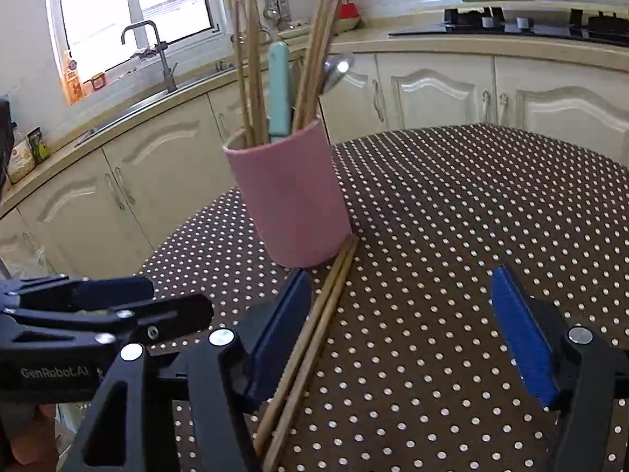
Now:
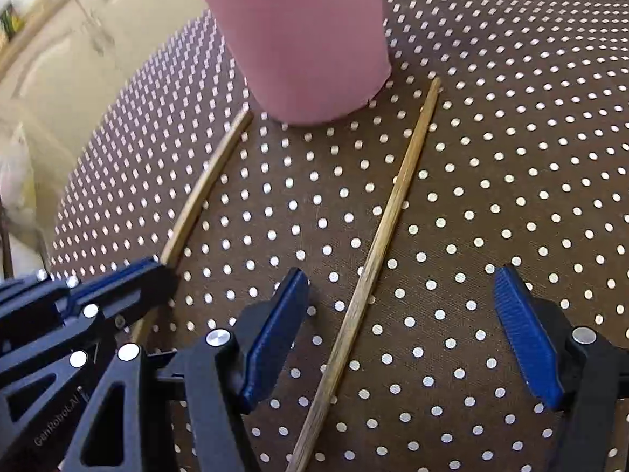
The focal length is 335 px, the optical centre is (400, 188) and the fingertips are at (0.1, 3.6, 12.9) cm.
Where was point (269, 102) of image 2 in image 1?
[278, 253]
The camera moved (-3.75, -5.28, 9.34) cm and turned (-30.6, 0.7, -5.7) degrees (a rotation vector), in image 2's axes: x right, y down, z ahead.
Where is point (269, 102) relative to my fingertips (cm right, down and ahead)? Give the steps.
Match in image 1: (278, 253)
Lens distortion: too large to triangulate
Depth ≈ 15.4 cm
Right of the camera ≈ -6.5 cm
Down from the camera ≈ -4.2 cm
From the fingertips = (right, down, depth) - fingertips = (-6.5, -4.2, 15.4) - (0.1, 3.6, 12.9) = (-6.6, -7.8, 2.5) cm
Would closing now pinch that exact spot? no
